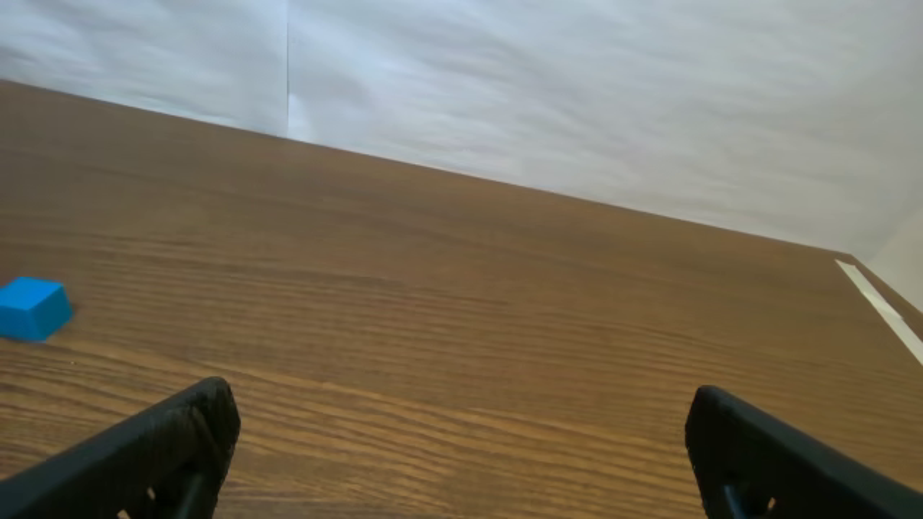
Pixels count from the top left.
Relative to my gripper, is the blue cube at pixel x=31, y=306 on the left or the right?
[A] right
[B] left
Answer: B
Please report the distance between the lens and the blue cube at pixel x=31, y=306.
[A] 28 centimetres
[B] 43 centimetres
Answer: A
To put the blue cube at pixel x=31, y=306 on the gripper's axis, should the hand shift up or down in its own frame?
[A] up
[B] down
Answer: B
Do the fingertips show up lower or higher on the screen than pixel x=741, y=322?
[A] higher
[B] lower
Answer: B
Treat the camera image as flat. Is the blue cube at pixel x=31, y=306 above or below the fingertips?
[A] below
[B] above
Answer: B
